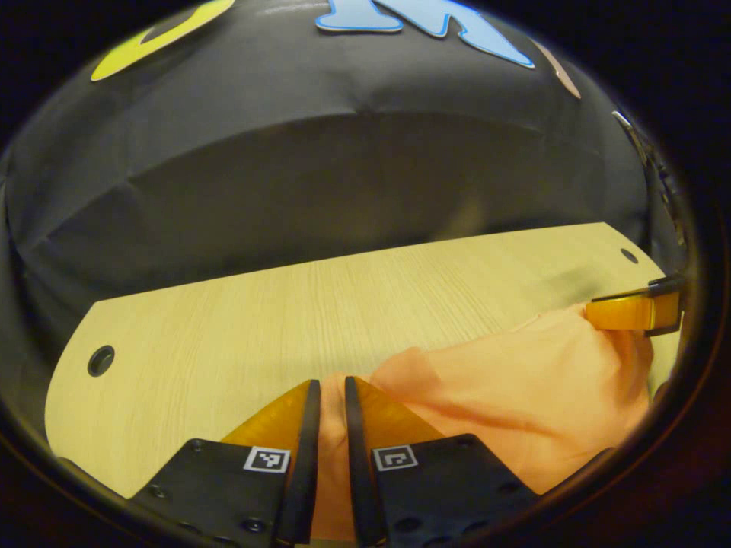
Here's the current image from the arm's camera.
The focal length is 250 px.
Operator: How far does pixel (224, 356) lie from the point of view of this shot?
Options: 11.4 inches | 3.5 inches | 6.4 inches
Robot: 6.4 inches
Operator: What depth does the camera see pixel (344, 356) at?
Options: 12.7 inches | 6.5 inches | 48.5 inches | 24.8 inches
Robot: 6.5 inches
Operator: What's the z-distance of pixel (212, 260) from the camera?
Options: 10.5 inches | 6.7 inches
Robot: 10.5 inches
